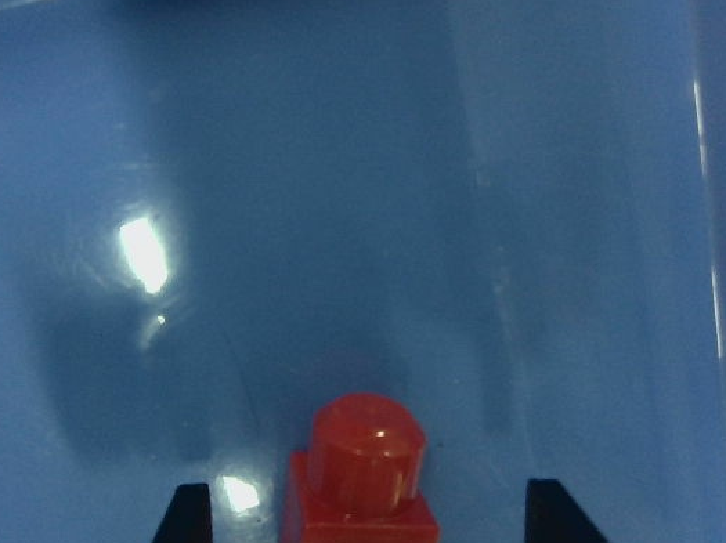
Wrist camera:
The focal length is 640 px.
> How far from the camera would you say the chunkier red block at column 360, row 529 is? A rough figure will do.
I'd estimate 6 inches.
